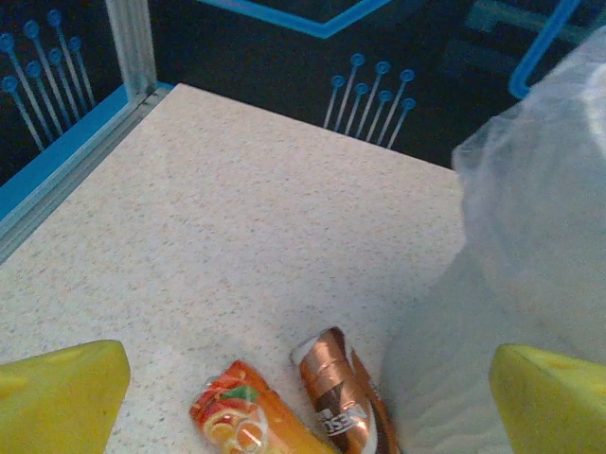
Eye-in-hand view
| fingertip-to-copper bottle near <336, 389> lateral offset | right by 2.4 centimetres |
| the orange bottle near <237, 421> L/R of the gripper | left |
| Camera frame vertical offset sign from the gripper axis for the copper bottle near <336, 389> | down |
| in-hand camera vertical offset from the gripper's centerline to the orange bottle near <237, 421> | down by 18.2 centimetres |
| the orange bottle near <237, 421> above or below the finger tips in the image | below |
